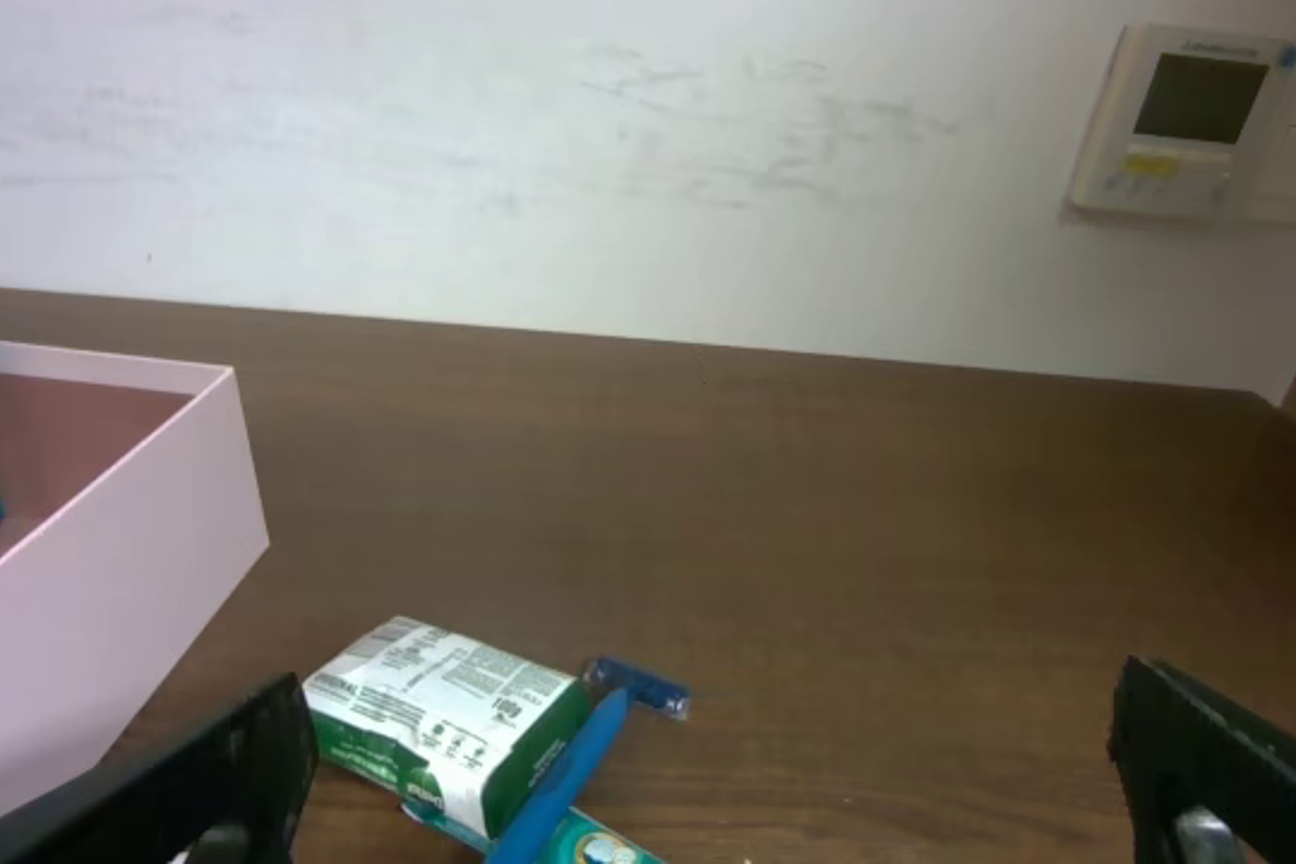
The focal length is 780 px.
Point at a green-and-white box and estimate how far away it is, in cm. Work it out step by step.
Pixel: (447, 718)
Opposite edges: (400, 793), (474, 642)
Span in pixels = sqrt((474 - 400)**2 + (793 - 642)**2) = 168 px
True span ~ 5.3 cm
Depth = focal length * true span / span in pixels = 780 * 5.3 / 168 = 24.6 cm
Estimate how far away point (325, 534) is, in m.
0.378
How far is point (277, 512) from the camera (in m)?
0.385
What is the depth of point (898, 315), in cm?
62.8
